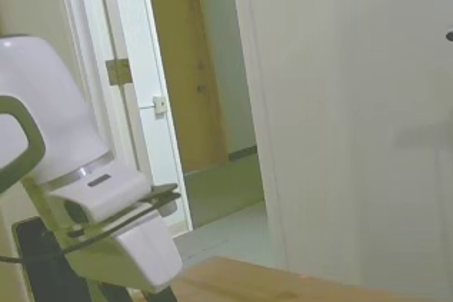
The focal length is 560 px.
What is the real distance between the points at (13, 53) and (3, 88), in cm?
3.3
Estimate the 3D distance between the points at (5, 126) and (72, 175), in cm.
7.6
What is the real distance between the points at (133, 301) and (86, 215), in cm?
17.9
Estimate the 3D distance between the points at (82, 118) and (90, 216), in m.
0.101
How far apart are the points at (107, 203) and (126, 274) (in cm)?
8.3
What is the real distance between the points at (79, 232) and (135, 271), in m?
0.074
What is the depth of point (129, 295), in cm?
63.7
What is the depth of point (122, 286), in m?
0.631
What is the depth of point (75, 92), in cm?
52.6
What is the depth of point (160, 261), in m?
0.510
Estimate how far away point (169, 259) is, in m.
0.515
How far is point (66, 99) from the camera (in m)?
0.514
